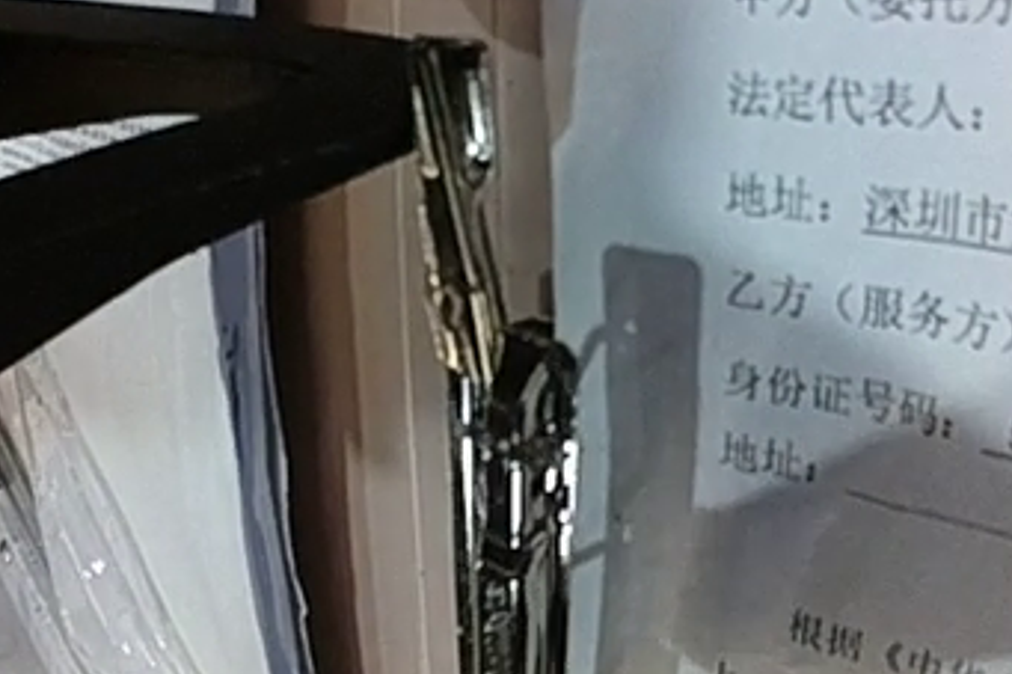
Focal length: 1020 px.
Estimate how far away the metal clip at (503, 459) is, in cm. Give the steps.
Real span ~ 1.2 cm
Edges: (454, 464), (573, 453)
Span in the image = sqrt((573 - 454)**2 + (464 - 453)**2) = 120 px
Depth = focal length * real span / span in the image = 1020 * 1.2 / 120 = 10.2 cm
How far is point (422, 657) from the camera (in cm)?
15.0
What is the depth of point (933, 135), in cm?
7.9
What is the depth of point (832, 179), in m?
0.086
